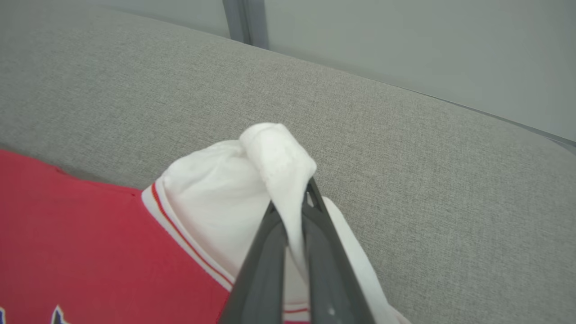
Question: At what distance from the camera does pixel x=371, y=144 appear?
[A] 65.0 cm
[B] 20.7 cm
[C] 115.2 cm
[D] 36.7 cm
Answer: [B]

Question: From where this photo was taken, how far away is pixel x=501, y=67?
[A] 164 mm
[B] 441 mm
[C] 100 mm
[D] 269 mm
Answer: [B]

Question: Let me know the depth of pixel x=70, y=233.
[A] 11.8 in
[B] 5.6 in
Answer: [B]

